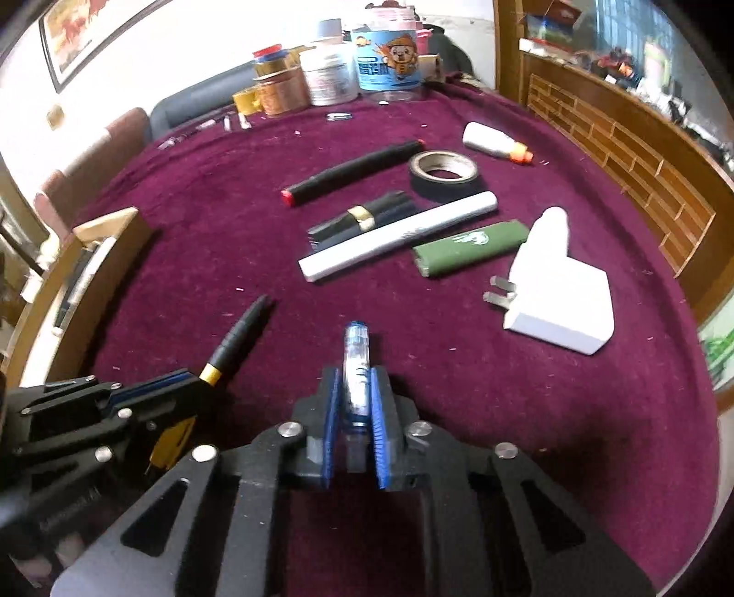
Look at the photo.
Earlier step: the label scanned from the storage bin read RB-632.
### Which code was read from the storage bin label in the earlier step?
RB-632

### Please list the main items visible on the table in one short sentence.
The table holds pens or markers, a roll of tape, a green item, a white plug-in adapter, a small white bottle, an open box and several containers.

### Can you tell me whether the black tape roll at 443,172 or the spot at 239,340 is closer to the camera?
spot at 239,340

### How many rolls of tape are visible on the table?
There is one roll of tape on the table.

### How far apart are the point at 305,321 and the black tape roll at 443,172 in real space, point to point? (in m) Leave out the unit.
0.171

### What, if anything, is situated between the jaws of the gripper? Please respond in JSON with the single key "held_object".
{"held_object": "slender transparent object with a blue tip"}

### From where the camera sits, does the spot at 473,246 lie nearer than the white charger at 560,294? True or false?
false

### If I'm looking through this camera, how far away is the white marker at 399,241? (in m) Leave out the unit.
0.165

